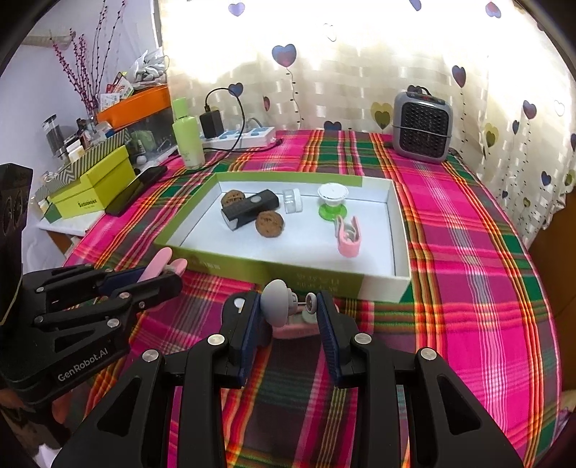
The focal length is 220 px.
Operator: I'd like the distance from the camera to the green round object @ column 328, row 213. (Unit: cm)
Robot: Around 24.8 cm
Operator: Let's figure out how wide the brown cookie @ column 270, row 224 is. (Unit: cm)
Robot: Around 2.9 cm
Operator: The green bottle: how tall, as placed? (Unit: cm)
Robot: Around 14.4 cm
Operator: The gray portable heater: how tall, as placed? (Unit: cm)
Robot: Around 12.1 cm
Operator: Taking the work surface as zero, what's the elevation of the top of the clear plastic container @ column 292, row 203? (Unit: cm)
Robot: Around 2.8 cm
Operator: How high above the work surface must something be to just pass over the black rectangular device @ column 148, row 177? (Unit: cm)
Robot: Around 1.7 cm
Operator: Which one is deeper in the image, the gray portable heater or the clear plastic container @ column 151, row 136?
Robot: The clear plastic container
